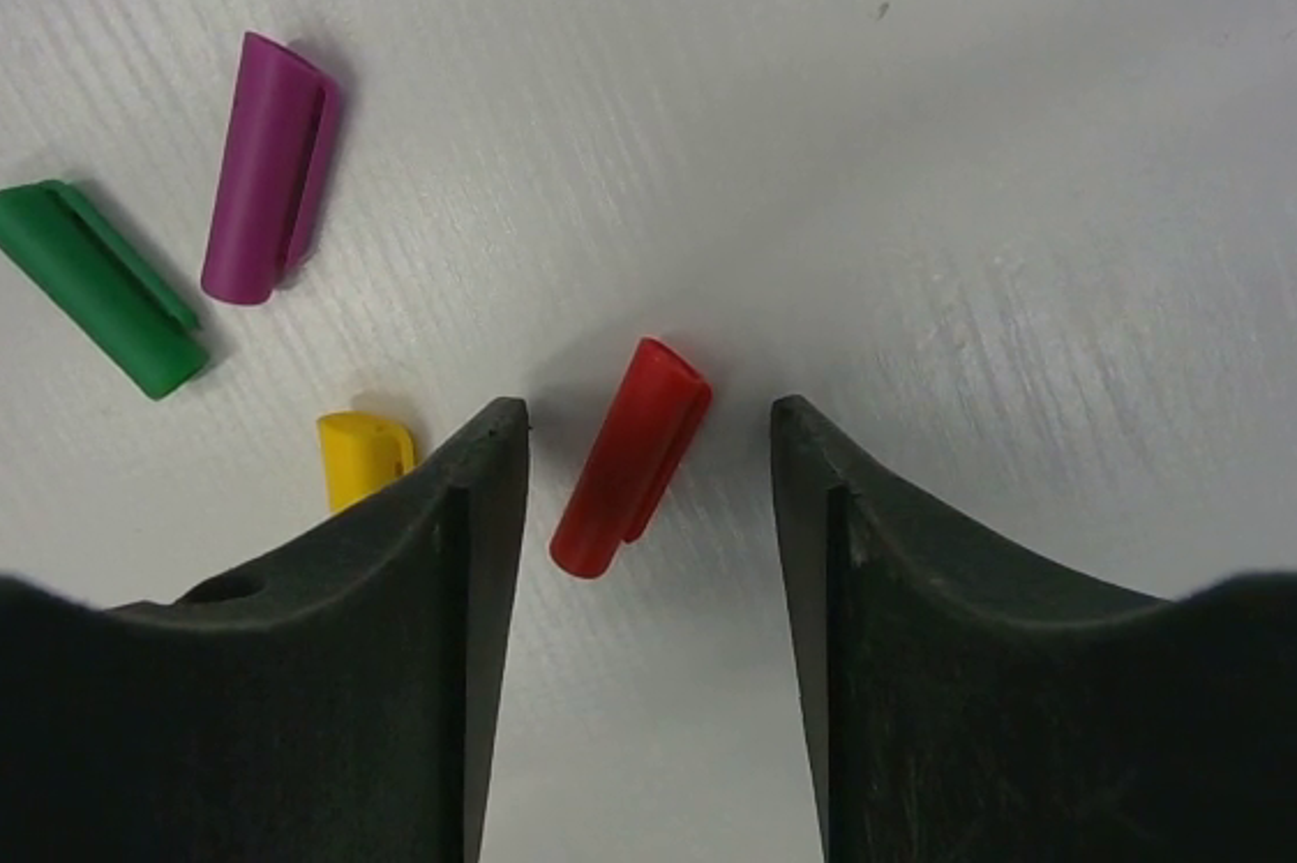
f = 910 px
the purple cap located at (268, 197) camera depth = 14.0 centimeters
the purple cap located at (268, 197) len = 4.0 centimeters
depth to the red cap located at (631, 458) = 14.5 centimeters
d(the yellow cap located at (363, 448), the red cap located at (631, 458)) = 4.4 centimeters
